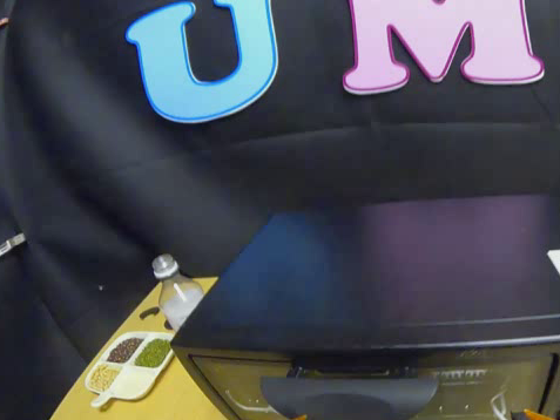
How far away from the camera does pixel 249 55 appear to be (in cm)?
65.1

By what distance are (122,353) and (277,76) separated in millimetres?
579

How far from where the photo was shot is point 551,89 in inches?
20.50

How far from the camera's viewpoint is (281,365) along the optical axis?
0.719 ft

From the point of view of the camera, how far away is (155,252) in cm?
85.7

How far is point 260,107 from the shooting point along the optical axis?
0.683m

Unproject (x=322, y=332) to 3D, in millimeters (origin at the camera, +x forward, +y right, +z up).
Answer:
(215, 22, -82)

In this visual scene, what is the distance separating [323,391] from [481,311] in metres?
0.106

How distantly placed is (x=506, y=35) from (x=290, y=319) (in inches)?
24.43

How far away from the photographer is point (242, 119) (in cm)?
70.0

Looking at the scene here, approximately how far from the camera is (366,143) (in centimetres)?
65.7

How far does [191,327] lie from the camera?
260mm

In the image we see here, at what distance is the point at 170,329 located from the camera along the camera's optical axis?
0.591 m

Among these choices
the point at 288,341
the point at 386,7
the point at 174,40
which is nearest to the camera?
the point at 288,341

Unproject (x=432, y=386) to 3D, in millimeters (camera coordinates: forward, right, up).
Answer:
(174, 78, -109)

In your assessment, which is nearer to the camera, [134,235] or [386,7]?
[386,7]

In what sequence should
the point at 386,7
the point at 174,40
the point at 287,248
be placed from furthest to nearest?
1. the point at 174,40
2. the point at 386,7
3. the point at 287,248

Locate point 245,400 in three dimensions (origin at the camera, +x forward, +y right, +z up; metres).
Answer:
(0.261, -0.036, -0.161)

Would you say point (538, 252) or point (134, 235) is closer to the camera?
point (538, 252)

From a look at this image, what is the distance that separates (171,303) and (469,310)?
32.8 centimetres

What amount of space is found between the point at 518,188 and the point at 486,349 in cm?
55.9

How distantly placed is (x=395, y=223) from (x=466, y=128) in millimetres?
387

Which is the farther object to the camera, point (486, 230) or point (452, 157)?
point (452, 157)
